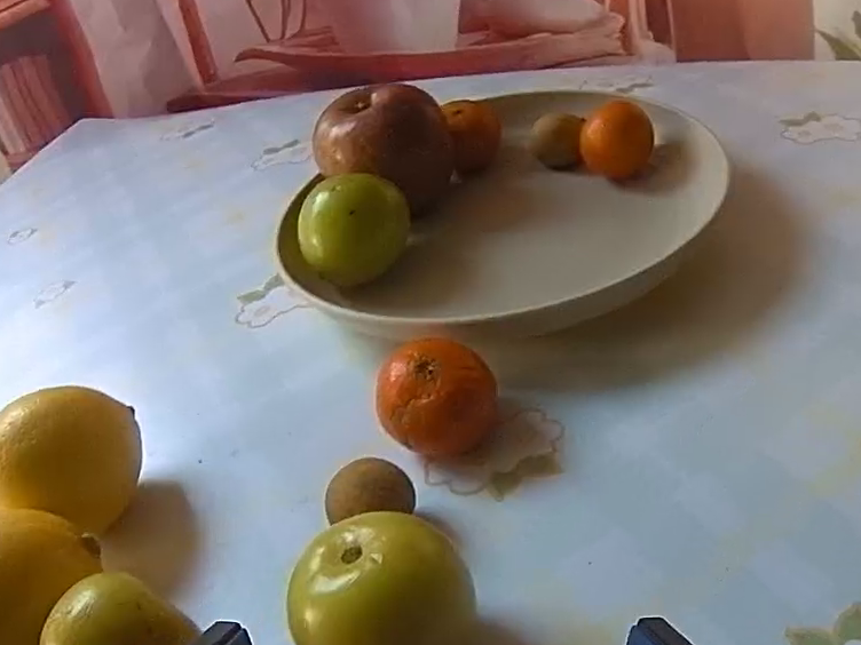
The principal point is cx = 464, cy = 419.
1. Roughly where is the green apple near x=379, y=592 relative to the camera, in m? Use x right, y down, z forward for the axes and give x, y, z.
(-0.014, 0.037, 0.196)
